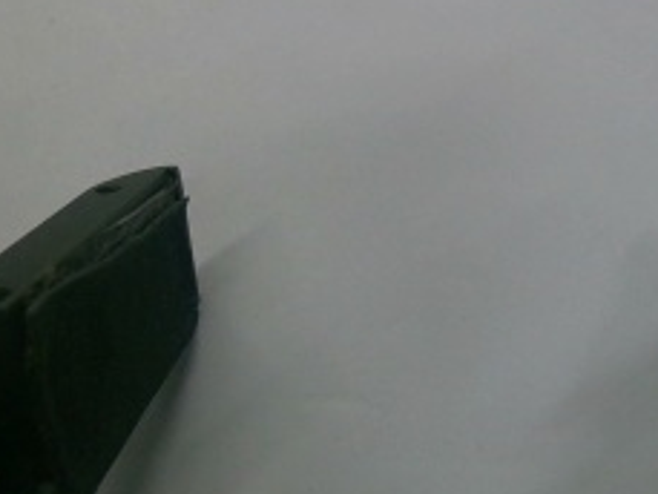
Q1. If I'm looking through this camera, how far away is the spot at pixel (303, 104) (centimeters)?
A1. Somewhere near 13 cm.

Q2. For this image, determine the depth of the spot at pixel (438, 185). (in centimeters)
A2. The camera is 12 cm from the spot at pixel (438, 185).

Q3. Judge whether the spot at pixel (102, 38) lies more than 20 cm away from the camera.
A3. no

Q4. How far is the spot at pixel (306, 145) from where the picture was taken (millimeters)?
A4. Depth: 127 mm.

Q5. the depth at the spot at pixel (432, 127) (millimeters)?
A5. The spot at pixel (432, 127) sits about 126 mm away.

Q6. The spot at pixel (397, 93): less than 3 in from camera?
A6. no

